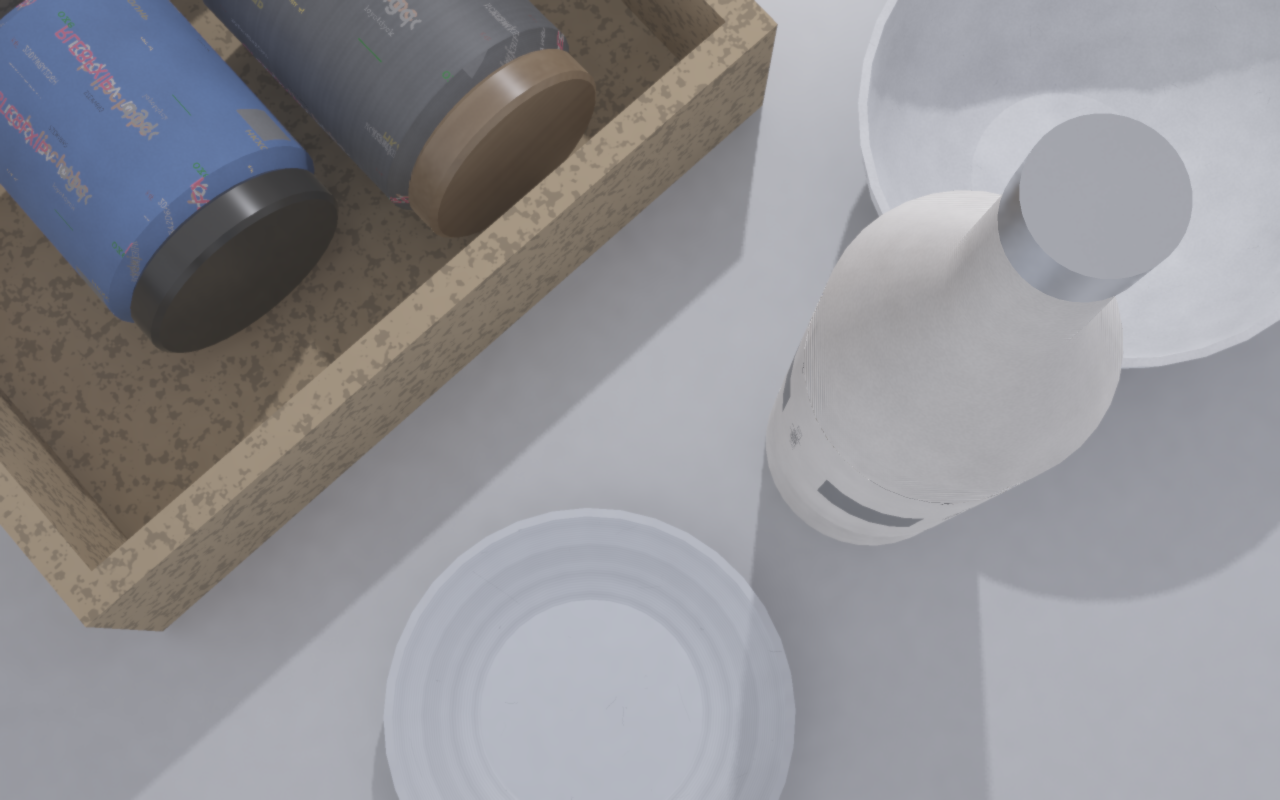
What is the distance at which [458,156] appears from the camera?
488 mm

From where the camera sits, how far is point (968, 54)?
56.5 cm

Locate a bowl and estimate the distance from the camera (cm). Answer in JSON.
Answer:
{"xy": [1080, 57], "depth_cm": 57.3}

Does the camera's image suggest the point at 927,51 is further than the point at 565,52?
Yes

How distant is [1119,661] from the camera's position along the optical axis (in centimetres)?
54.2

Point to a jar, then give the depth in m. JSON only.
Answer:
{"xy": [155, 168], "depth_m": 0.484}

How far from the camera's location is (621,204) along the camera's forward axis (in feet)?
1.782

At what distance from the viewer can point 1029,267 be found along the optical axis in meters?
0.269

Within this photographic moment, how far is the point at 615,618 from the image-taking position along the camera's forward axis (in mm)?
543

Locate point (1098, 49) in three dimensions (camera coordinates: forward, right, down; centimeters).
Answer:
(57.0, 17.5, -13.4)

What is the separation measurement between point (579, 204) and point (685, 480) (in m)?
0.115

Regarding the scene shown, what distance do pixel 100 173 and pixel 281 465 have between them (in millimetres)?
111

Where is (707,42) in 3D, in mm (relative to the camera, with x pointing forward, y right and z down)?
(505, 23, -121)

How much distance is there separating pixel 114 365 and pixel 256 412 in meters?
0.057

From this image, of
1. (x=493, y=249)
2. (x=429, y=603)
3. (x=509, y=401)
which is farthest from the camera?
(x=509, y=401)

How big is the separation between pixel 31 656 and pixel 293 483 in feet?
0.408

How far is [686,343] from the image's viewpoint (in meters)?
0.564

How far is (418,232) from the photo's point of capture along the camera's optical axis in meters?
0.570

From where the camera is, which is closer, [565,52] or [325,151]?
[565,52]
